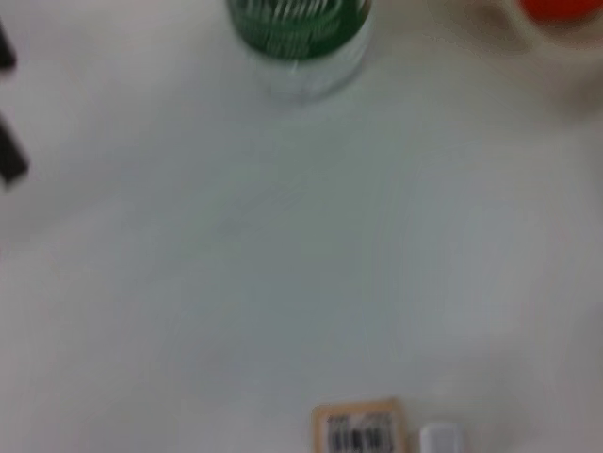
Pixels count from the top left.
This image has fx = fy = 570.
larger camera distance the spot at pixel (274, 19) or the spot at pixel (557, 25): The spot at pixel (557, 25).
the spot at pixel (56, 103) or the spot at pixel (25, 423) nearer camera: The spot at pixel (25, 423).
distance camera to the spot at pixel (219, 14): 282 mm.
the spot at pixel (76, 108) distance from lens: 274 mm.
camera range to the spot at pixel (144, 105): 270 mm.
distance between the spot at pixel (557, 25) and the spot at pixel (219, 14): 155 mm.
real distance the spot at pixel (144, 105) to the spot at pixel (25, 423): 146 mm.
